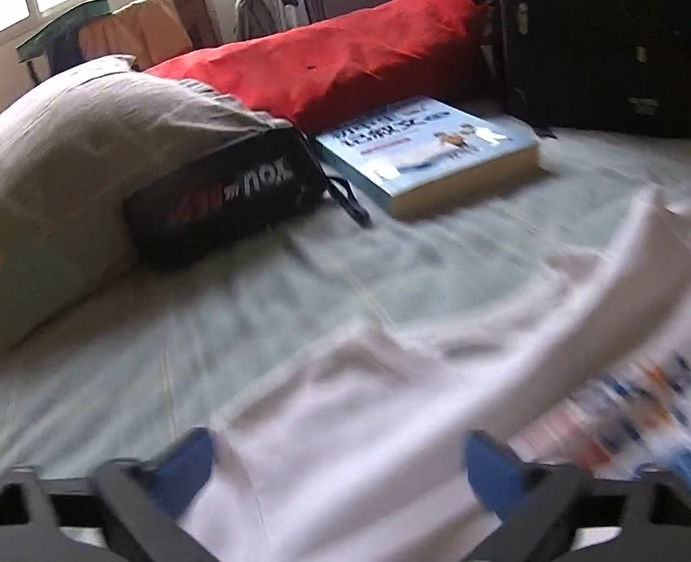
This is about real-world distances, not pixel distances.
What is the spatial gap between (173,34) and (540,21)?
1.310 m

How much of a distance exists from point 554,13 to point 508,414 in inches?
22.37

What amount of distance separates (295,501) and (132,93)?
523 mm

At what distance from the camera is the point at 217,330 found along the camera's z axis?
13.92 inches

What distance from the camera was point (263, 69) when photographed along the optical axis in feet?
2.444

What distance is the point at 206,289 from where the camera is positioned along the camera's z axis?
0.406 m

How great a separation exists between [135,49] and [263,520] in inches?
63.76

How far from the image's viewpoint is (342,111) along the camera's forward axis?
65.3 centimetres

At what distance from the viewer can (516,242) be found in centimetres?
36.6

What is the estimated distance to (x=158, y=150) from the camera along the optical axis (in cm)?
46.4

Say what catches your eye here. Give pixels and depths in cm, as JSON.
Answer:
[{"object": "black pouch", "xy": [226, 201], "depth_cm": 45.9}, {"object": "white T-shirt", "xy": [410, 405], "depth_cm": 24.7}, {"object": "pale green bed sheet", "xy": [156, 328], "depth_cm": 37.3}, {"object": "grey pillow", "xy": [80, 150], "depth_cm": 45.8}, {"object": "blue book", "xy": [429, 150], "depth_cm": 50.2}, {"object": "black backpack", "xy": [594, 11], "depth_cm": 50.3}]

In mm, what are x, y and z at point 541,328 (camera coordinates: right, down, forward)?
(121, 27, 274)

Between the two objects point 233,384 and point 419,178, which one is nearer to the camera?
point 233,384

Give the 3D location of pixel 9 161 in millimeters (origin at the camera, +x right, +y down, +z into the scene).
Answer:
(-414, -160, 469)

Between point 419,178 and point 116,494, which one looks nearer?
point 116,494

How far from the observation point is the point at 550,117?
59.3cm

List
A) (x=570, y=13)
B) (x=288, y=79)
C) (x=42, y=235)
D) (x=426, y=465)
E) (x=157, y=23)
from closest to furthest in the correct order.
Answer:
1. (x=426, y=465)
2. (x=42, y=235)
3. (x=570, y=13)
4. (x=288, y=79)
5. (x=157, y=23)

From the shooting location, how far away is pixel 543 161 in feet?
1.599
